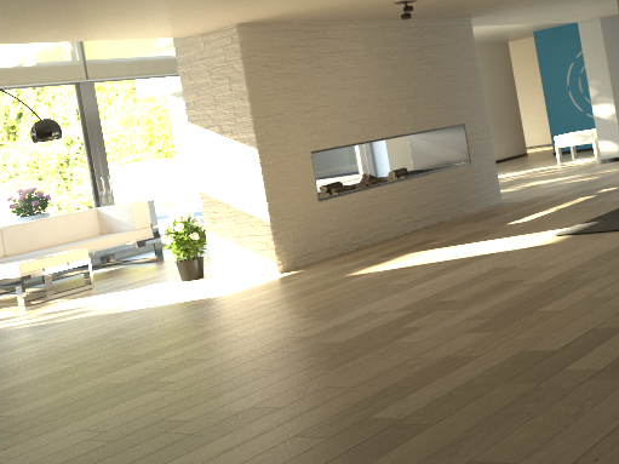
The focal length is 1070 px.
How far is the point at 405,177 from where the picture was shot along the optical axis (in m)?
10.3

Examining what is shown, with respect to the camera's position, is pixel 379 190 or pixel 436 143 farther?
pixel 436 143

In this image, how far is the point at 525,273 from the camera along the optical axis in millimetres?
6298

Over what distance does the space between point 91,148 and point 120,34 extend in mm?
4719

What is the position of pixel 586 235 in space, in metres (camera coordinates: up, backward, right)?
(-0.02, -7.48, 1.92)

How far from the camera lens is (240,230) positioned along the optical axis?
848 centimetres

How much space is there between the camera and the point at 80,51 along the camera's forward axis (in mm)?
12114

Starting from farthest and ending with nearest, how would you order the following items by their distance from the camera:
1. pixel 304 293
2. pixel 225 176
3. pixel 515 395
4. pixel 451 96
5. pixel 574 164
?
1. pixel 574 164
2. pixel 451 96
3. pixel 225 176
4. pixel 304 293
5. pixel 515 395

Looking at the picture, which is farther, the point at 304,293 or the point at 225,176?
the point at 225,176

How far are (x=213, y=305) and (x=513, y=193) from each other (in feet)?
19.4

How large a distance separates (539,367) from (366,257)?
4.43 meters

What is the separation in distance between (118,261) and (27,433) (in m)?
7.38

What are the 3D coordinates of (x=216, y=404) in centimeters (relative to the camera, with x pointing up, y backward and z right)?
(-68, -434, -37)

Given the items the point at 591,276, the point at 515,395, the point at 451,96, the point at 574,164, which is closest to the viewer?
the point at 515,395

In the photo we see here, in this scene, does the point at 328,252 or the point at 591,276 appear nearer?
the point at 591,276

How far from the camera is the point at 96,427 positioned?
4298mm

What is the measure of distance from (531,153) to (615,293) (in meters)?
16.4

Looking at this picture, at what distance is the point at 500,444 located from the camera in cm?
321

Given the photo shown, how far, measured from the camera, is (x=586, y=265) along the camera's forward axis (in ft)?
20.3

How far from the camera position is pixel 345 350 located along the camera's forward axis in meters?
4.95

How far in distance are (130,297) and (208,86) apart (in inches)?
69.5

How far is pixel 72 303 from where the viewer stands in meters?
8.74

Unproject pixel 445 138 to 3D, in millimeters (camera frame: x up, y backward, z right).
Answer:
(952, -10919, 1383)
